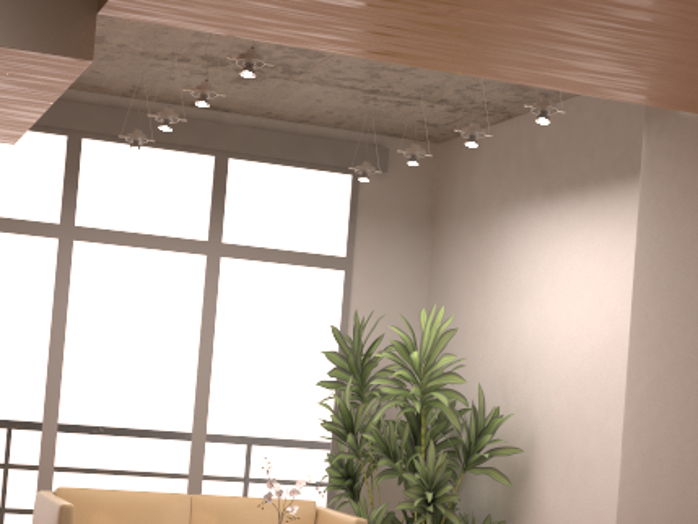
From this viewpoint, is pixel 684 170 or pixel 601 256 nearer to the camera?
pixel 684 170

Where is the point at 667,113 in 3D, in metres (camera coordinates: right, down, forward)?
(1.41, -0.65, 6.41)

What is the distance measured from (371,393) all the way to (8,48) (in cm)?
511

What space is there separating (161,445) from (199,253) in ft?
4.40

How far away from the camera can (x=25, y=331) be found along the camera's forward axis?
9.44 metres

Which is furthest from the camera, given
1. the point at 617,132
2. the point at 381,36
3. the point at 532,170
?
the point at 532,170

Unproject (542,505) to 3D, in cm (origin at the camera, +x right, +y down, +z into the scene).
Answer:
(115, 145, 852)

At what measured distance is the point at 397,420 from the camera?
879 cm

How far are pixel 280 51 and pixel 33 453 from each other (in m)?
3.23

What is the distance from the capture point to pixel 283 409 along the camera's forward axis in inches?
395

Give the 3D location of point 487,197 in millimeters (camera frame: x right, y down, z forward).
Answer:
(930, -428, 9712)

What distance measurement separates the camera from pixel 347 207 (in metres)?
10.3

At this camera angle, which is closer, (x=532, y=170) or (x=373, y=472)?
(x=532, y=170)

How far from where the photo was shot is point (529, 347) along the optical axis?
8.90 metres

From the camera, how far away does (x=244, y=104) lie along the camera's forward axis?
9.72 metres

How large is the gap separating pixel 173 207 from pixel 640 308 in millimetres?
4269

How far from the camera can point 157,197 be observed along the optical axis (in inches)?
386

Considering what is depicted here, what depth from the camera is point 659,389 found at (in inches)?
244

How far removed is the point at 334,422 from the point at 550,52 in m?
4.54

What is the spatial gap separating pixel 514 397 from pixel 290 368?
5.91ft

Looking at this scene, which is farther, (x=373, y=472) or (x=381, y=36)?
(x=373, y=472)

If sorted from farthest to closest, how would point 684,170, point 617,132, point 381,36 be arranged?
point 617,132 > point 684,170 > point 381,36

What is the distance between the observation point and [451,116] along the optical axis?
9569mm
